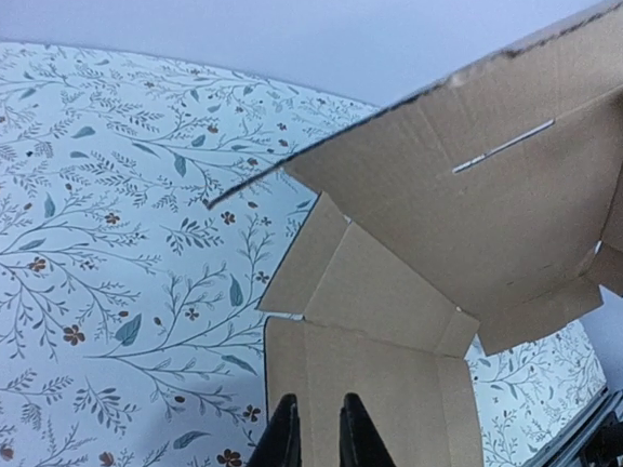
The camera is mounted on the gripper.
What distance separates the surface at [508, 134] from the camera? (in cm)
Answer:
The surface at [508, 134] sits about 15.1 cm away.
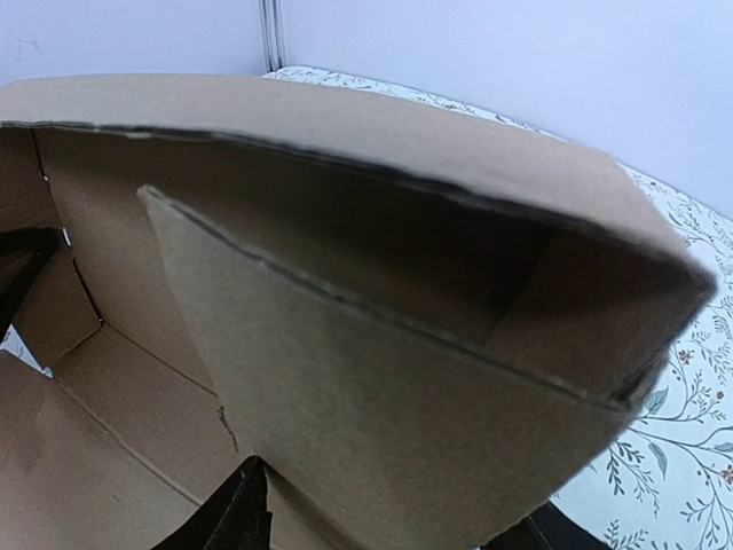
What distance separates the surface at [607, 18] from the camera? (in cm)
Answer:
The surface at [607, 18] sits about 35.0 cm away.
